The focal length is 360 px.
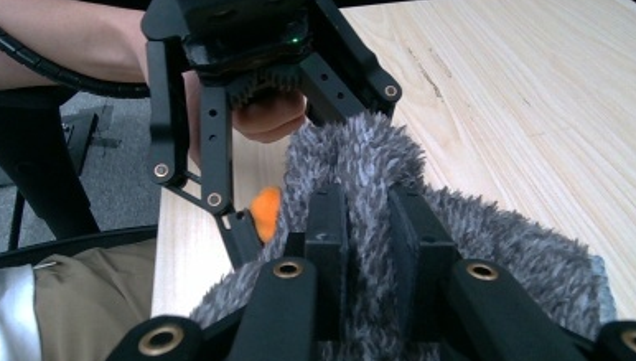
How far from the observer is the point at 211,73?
144mm

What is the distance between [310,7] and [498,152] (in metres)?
0.224

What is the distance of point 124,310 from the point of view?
31.3 centimetres

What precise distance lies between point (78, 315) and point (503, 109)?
1.381ft

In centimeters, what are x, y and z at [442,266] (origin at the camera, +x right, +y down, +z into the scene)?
(2.4, 1.7, 6.8)

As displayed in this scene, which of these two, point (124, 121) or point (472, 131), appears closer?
point (472, 131)

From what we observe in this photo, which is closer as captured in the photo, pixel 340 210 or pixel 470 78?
pixel 340 210

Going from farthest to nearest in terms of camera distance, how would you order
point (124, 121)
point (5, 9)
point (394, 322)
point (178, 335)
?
point (124, 121) > point (5, 9) > point (394, 322) > point (178, 335)

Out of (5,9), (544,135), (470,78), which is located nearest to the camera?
(5,9)

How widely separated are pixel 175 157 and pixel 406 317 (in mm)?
104

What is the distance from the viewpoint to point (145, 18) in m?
0.145

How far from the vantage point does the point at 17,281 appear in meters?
0.322

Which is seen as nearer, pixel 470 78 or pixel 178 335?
pixel 178 335

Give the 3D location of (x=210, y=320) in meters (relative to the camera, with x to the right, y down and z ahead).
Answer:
(-0.025, 0.032, 0.082)

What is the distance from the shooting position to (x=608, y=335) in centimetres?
5.3

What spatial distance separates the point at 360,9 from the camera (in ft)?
1.545

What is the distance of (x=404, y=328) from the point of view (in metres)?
0.075

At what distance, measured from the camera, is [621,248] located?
9.66 inches

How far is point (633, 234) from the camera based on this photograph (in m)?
0.251

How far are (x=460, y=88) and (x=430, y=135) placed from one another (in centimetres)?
8.2

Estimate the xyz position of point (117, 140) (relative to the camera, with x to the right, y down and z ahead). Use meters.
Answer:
(-0.703, -0.139, 1.276)

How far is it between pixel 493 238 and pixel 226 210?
92mm

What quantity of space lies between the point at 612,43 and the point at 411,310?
0.508m
